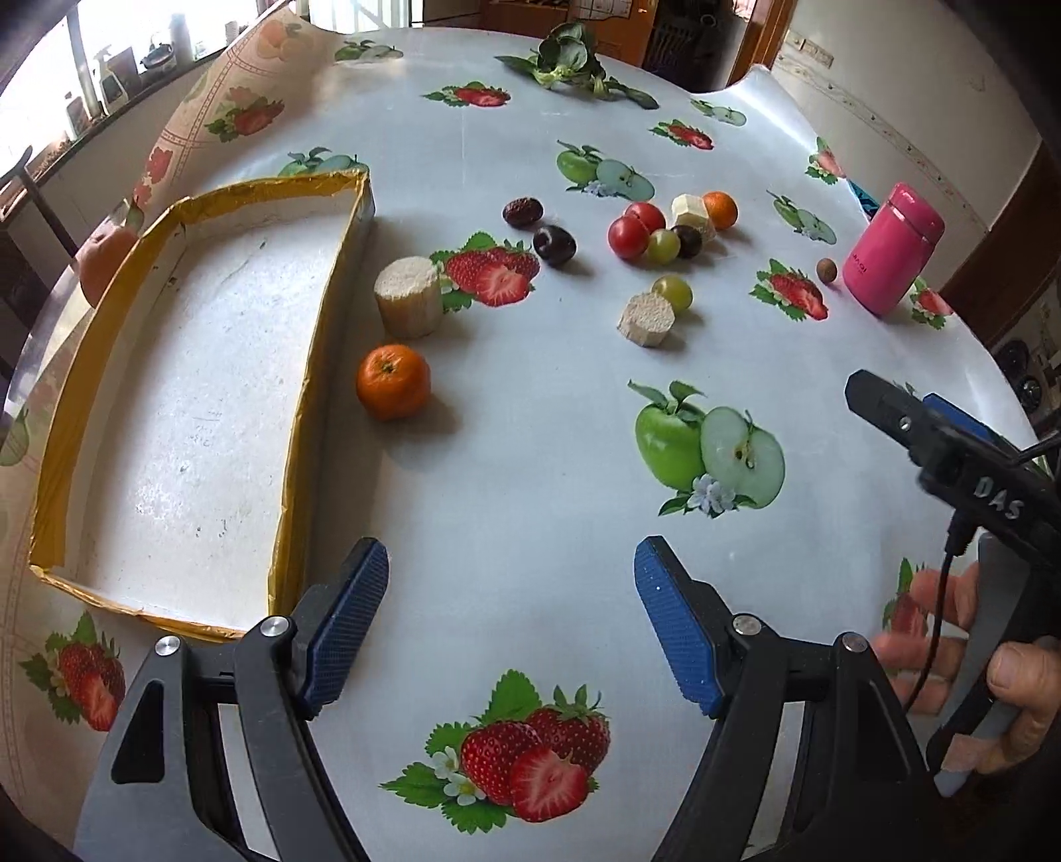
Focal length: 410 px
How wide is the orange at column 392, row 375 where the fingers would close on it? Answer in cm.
3.4 cm
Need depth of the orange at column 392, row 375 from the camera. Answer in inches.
6.9 in
